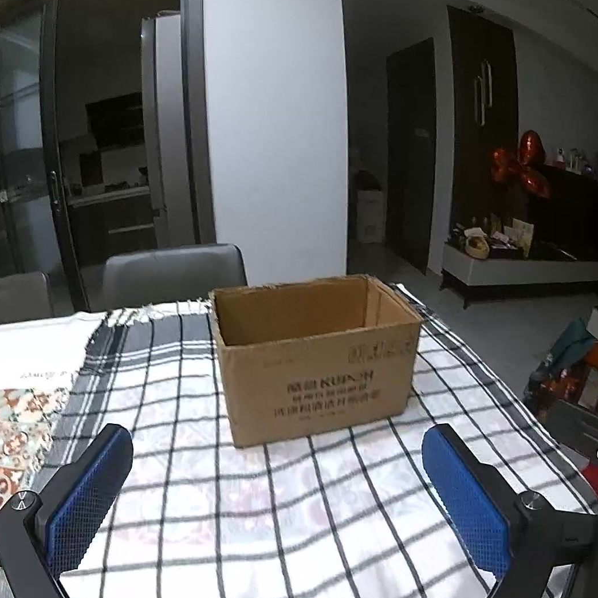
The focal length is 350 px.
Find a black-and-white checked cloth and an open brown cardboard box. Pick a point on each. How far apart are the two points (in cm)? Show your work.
Black-and-white checked cloth: pixel (252, 509), depth ≈ 34.6 cm
Open brown cardboard box: pixel (317, 357), depth ≈ 37.4 cm
Gap in the image plane ≈ 18.0 cm
Depth gap = 37.4 − 34.6 = 2.8 cm
Total distance = √(gap in the image plane² + depth gap²) = √(18.0² + 2.8²) = 18.2 cm
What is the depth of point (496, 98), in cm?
187.6
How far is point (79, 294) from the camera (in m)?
1.639
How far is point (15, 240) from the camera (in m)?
1.449
